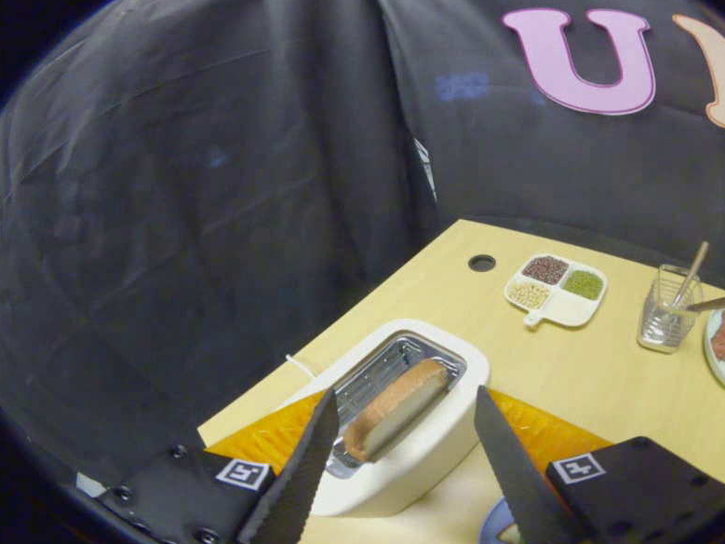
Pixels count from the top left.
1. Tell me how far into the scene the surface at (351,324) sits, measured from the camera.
Approximately 20.8 in
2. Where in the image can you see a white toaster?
(404,461)
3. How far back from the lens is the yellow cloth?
This image doesn't seem to have a yellow cloth in it.
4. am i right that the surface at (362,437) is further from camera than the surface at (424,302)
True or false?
False
